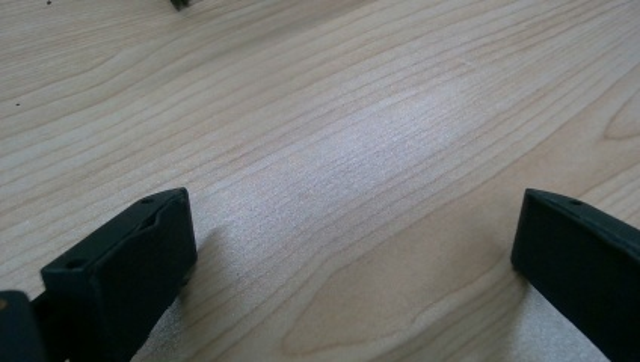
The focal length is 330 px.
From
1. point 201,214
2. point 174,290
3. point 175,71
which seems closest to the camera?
point 174,290

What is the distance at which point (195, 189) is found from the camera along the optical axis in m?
0.107

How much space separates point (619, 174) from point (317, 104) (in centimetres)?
10.7

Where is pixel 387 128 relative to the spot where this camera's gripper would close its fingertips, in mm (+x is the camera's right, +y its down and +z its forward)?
(14, -25, 5)

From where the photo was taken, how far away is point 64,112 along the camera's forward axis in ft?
0.394

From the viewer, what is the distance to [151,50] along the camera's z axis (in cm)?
13.4

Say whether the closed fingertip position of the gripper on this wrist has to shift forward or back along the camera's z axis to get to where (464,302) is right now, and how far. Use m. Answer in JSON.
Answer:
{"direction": "back", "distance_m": 0.021}

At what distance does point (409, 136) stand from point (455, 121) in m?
0.019

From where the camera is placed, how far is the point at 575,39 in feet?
0.457

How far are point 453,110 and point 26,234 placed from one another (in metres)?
0.149

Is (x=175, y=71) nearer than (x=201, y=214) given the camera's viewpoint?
No

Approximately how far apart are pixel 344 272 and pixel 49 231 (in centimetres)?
9.2

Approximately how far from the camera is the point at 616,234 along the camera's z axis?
0.062 m

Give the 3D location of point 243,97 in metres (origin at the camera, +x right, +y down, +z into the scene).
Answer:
(-0.028, -0.032, 0.124)

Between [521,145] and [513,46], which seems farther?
[513,46]

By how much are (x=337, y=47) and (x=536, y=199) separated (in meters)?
0.094

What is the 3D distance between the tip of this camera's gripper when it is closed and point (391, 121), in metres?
0.033

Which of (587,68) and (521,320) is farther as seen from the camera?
(587,68)

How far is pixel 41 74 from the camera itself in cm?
12.8

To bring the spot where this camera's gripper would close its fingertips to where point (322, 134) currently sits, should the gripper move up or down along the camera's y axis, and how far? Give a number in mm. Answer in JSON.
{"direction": "up", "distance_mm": 23}

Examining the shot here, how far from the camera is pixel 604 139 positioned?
0.117m

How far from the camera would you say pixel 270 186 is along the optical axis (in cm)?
10.8

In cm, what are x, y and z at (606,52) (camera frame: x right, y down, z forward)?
(12.1, -5.4, 13.7)

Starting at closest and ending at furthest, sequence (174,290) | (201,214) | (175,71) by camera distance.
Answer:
(174,290)
(201,214)
(175,71)

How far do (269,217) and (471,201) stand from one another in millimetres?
65

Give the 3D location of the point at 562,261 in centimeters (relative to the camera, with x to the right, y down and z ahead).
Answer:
(5.4, 1.8, 7.1)

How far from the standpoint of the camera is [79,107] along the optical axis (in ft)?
0.397
